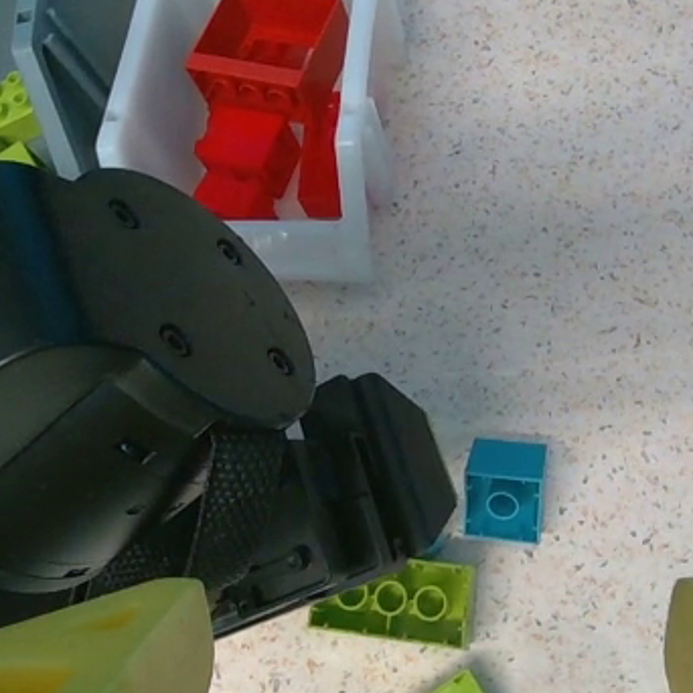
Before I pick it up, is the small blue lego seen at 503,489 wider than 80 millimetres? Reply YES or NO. NO
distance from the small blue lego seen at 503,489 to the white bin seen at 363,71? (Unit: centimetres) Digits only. 19
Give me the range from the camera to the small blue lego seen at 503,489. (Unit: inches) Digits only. 13
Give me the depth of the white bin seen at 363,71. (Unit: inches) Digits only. 14
